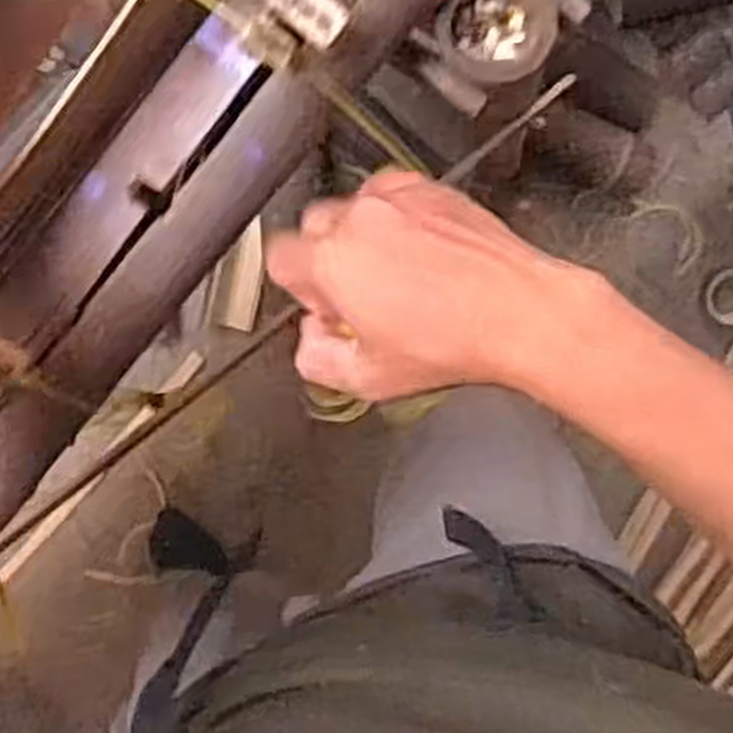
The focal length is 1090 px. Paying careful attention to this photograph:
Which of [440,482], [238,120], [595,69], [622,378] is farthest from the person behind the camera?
[595,69]

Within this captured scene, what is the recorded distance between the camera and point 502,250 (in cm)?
44.2

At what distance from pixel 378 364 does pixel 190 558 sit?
3.757 ft

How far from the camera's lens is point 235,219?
0.512 m

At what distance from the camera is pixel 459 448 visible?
76.3 centimetres

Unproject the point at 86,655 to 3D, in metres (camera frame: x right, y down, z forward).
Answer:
(-0.400, 0.414, 1.550)

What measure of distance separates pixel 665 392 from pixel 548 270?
2.54 inches

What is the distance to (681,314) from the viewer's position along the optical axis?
4.723ft

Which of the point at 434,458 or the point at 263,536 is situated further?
the point at 263,536

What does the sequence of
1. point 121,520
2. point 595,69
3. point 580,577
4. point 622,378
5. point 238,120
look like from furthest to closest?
point 121,520 > point 595,69 > point 580,577 > point 238,120 > point 622,378

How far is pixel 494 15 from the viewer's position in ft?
1.707

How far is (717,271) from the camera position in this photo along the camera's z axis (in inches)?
55.76

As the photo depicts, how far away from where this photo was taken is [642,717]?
37.8 centimetres

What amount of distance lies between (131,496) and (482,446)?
33.73 inches

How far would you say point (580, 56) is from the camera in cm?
131.3

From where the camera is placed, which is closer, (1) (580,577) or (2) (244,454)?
(1) (580,577)

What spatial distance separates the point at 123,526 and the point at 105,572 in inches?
2.92

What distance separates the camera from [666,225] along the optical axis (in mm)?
1401

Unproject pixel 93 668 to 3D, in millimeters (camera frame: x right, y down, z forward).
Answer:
(-392, 433, 1555)

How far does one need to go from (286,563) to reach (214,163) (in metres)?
1.136

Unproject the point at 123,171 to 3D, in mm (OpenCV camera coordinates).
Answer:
(-112, -90, 492)

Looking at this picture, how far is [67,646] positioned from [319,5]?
51.10 inches

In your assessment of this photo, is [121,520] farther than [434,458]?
Yes
